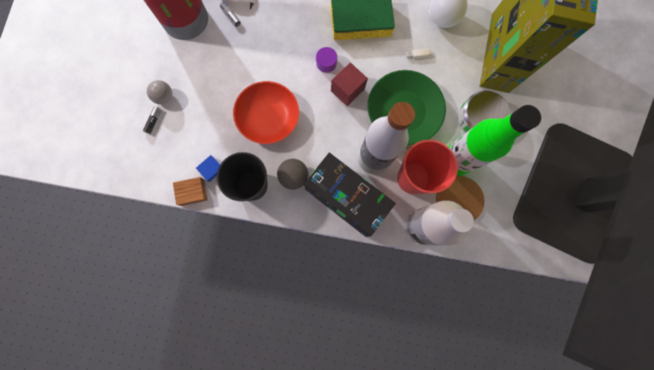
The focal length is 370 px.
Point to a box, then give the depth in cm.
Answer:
[348,195], 58.2 cm

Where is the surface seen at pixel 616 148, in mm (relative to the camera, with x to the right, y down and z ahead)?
(529, -67, 670)

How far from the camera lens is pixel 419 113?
67.9 centimetres

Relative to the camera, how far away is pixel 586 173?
661 millimetres

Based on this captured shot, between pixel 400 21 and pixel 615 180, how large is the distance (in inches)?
18.15

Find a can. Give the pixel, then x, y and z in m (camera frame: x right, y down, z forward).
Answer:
(482, 109), at (0.276, -0.135, 0.650)

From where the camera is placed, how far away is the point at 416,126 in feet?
2.215

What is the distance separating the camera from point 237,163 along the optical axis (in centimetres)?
60.1

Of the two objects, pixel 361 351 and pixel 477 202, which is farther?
pixel 361 351

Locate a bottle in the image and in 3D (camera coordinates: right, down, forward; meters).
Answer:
[385, 139], at (0.080, -0.062, 0.495)

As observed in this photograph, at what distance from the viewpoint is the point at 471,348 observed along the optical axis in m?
1.304

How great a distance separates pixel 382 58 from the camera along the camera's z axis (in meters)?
0.699

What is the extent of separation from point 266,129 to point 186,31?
0.233 metres

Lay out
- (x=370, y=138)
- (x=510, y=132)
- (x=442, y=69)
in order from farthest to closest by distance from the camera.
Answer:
(x=442, y=69)
(x=370, y=138)
(x=510, y=132)

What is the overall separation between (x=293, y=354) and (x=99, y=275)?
751mm

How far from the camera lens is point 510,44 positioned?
1.944 feet

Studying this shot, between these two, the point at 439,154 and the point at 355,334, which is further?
the point at 355,334

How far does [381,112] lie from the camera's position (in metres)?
0.675

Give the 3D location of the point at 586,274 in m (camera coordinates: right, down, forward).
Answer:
(0.455, 0.157, 0.643)

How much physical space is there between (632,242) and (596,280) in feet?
0.230
